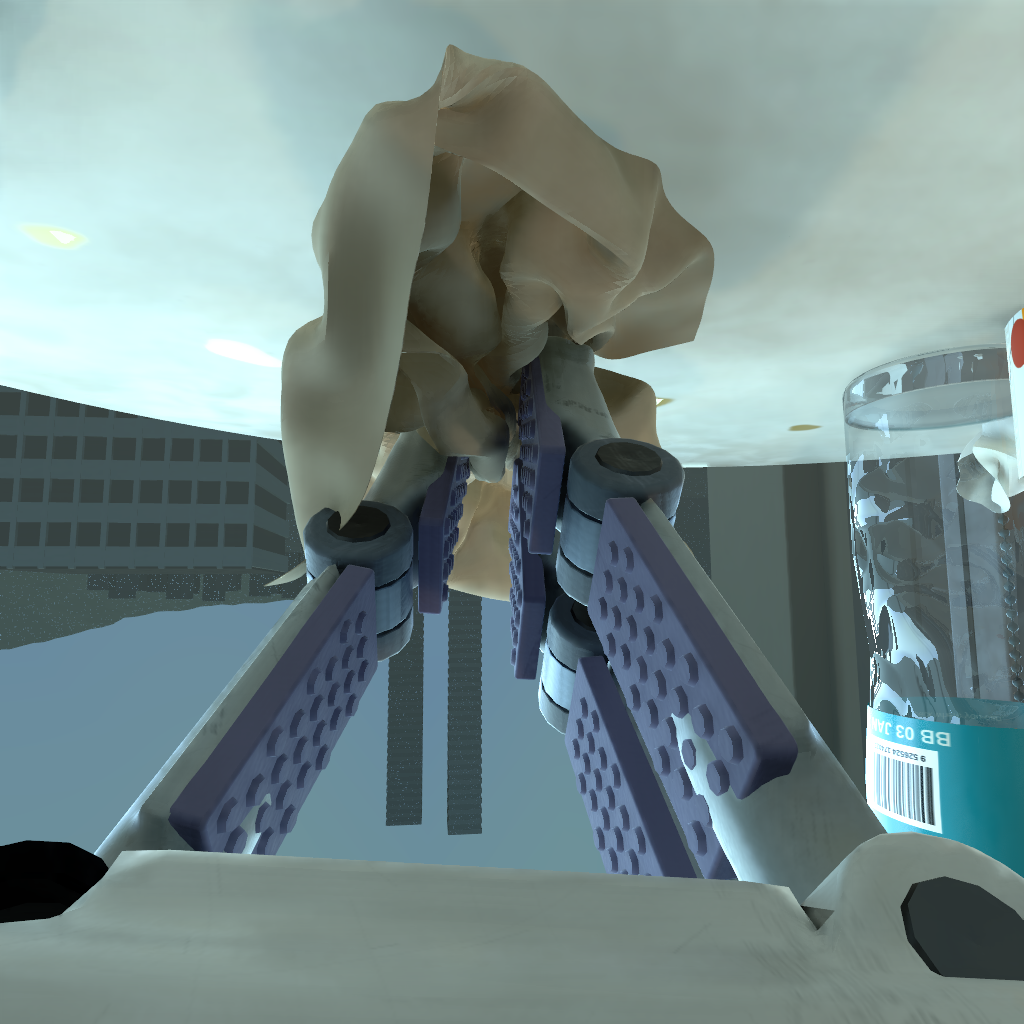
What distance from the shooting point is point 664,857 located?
7.2 cm

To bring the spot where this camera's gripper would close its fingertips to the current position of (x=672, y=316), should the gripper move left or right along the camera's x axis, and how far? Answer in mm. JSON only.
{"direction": "right", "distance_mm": 35}

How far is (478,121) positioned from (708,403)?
20.0 cm

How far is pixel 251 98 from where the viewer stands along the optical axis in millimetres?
101

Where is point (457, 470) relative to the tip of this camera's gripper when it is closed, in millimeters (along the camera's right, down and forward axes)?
(-5, 0, -14)

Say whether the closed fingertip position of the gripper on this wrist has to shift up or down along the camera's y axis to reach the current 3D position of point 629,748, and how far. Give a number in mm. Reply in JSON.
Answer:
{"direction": "down", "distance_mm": 35}

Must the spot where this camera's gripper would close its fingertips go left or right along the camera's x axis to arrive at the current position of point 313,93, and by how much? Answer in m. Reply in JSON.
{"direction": "left", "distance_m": 0.025}

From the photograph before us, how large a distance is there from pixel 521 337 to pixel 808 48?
0.054m

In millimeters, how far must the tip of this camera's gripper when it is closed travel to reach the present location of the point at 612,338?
39

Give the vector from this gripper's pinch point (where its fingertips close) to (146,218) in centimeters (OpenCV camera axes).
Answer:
(-6.7, -5.0, 0.2)

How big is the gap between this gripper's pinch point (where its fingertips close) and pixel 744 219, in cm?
7.0

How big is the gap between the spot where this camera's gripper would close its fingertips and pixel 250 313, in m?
0.091

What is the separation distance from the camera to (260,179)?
0.120 meters

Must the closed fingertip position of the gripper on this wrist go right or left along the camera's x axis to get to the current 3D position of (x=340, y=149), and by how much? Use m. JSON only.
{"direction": "left", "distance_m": 0.024}

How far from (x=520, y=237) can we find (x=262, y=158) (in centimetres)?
5.2

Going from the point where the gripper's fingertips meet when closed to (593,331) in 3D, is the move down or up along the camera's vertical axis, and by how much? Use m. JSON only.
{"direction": "up", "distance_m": 0.024}

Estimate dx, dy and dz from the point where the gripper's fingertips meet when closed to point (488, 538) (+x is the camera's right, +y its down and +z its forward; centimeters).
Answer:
(-0.3, 1.4, 6.3)

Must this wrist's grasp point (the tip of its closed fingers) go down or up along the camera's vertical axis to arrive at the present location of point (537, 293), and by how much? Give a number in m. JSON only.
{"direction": "up", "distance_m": 0.025}

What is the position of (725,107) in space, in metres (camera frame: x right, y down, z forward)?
(0.032, -0.061, 0.103)

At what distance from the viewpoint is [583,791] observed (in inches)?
3.75
